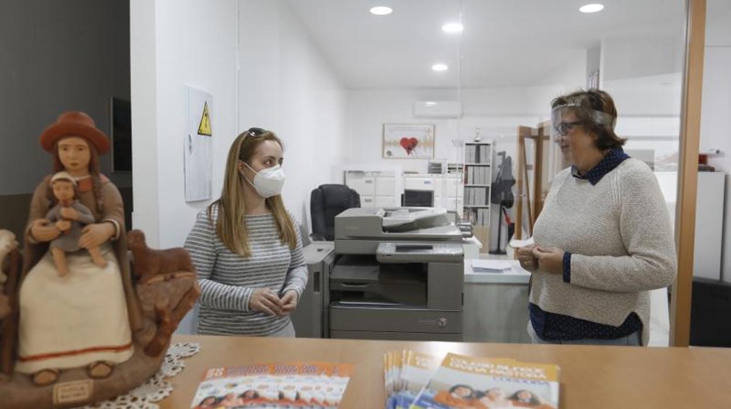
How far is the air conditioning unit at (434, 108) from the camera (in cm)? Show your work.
Edges: (413, 109), (462, 109)
True span ≈ 35.0 cm
Apparent span = 462 - 413 = 49 px
Focal length ≈ 480 px
Distance = focal length * true span / apparent span = 480 * 35.0 / 49 = 342.9 cm
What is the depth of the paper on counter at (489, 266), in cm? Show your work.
Edges: (471, 265), (512, 266)
True span ≈ 22.7 cm
Apparent span = sqrt((512 - 471)^2 + (266 - 265)^2) = 41 px
Distance = focal length * true span / apparent span = 480 * 22.7 / 41 = 265.8 cm
